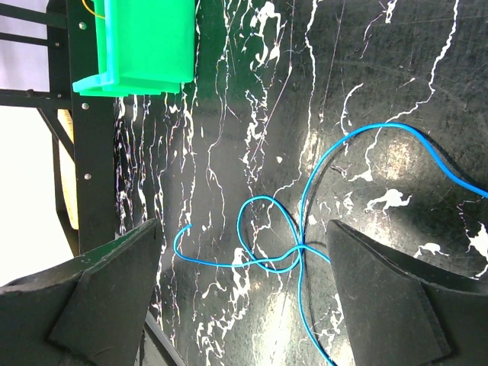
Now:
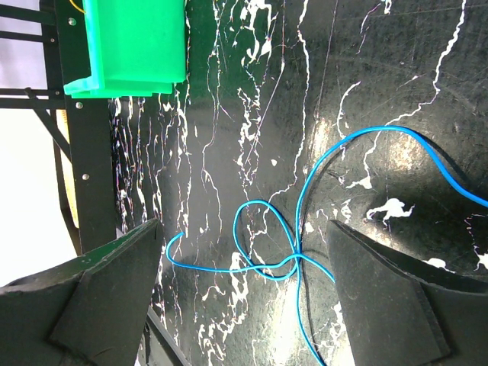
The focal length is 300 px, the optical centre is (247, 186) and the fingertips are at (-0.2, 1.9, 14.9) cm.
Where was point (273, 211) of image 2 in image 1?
[278, 206]
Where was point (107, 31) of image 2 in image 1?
[123, 32]
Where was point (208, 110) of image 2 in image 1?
[215, 111]
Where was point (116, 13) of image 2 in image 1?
[132, 15]
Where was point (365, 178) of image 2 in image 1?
[366, 172]
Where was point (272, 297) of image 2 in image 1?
[274, 290]
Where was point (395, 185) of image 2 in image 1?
[394, 177]
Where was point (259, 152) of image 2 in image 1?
[265, 150]
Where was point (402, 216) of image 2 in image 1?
[401, 206]
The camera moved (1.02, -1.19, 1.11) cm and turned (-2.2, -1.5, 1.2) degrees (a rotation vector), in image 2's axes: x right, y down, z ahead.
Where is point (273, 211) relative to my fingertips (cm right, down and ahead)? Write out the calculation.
In image 1: (278, 206)
Lens distortion: small
With the camera's turn undone = (278, 206) rotated by (2.2, 1.5, -1.2) degrees = (286, 194)
Parallax in y = 194 − 211 = -17 px
Pixels from centre = 194 − 186 = 8 px
Depth = (focal length × move down − pixels from centre × move ahead) / parallax = (300 × (-1.19) − 8 × 1.11) / (-17) = (-357 − 8.88) / (-17) = -365.88 / (-17) = 21.5 cm
Right of the camera = (x − centre x) × depth / focal length = (273 − 247) × 21.5 / 300 = 1.9 cm
Down from the camera = (y − centre y) × depth / focal length = (211 − 186) × 21.5 / 300 = 1.8 cm
From the fingertips = (right, down, depth) − fingertips = (1.9, 1.8, 21.5) − (-0.2, 1.9, 14.9) = (2.1, -0.1, 6.6) cm
Between the fingers? no
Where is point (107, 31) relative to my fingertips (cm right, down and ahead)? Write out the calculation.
In image 1: (123, 32)
Lens distortion: small, but the point shifts too little to triangulate reliably
Depth by eye ≈ 21.4 cm
Right of the camera ≈ -10.1 cm
Down from the camera ≈ -11.2 cm
From the fingertips = (right, down, depth) − fingertips = (-10.1, -11.2, 21.4) − (-0.2, 1.9, 14.9) = (-9.9, -13.1, 6.5) cm
Between the fingers? no
